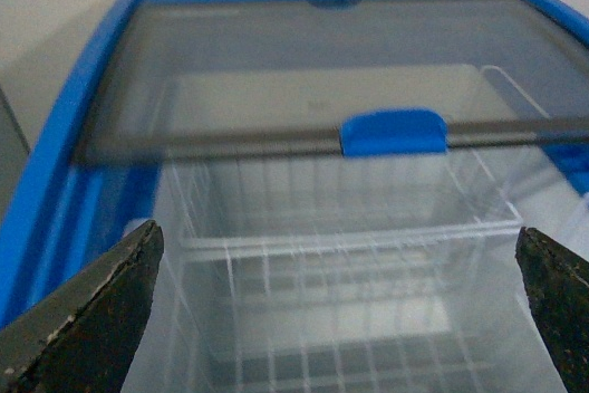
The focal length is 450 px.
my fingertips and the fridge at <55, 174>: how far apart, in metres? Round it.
0.27 m
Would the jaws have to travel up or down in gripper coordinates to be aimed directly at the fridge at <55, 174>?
down
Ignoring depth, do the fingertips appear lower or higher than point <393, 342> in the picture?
higher
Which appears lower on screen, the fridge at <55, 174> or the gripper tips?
the gripper tips
